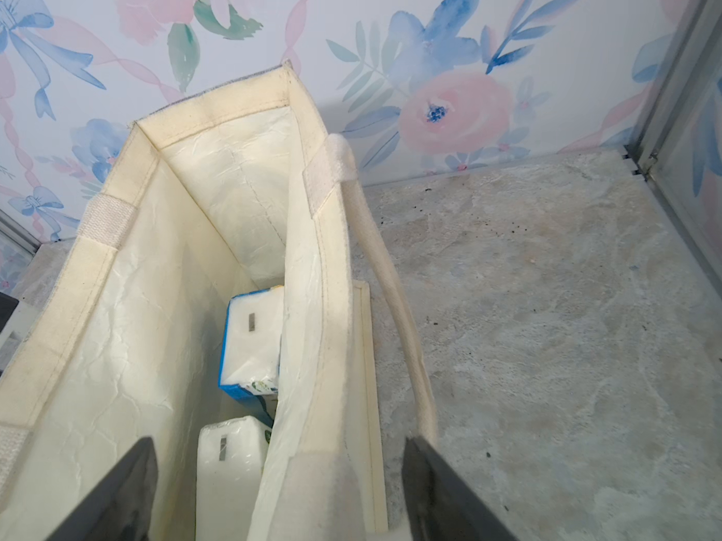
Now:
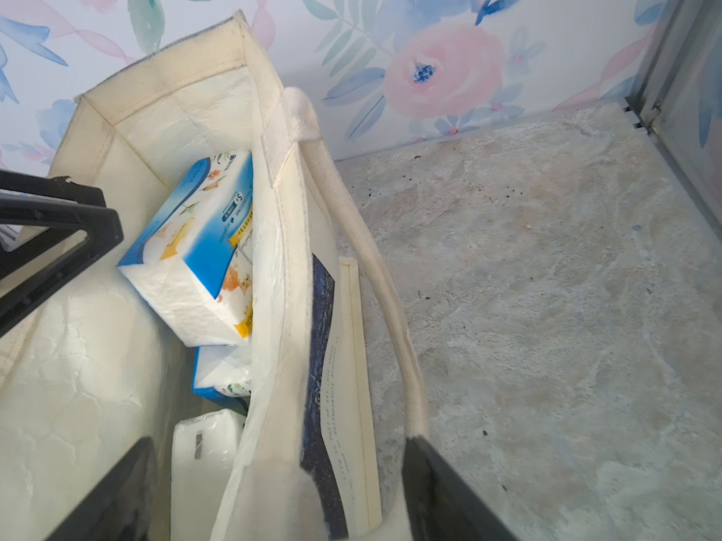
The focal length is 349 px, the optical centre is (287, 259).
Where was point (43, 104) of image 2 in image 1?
[77, 122]
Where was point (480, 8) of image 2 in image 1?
[490, 59]
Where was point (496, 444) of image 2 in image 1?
[499, 466]
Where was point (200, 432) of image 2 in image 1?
[225, 436]
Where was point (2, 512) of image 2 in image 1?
[55, 497]
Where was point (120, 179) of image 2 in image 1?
[161, 199]
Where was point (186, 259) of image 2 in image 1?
moved
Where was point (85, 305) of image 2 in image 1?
[129, 313]
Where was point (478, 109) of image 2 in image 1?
[486, 148]
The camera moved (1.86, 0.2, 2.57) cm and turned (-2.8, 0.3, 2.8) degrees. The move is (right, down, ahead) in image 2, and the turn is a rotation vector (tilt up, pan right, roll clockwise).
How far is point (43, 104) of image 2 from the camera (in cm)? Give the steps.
Same point in image 1: (77, 122)
Lens distortion: small, but non-square pixels can throw off triangulation
Depth by eye ~ 55.8 cm
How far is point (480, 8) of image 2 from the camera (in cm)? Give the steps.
Same point in image 1: (490, 59)
Lens distortion: small, but non-square pixels can throw off triangulation
Depth by eye ~ 39.8 cm
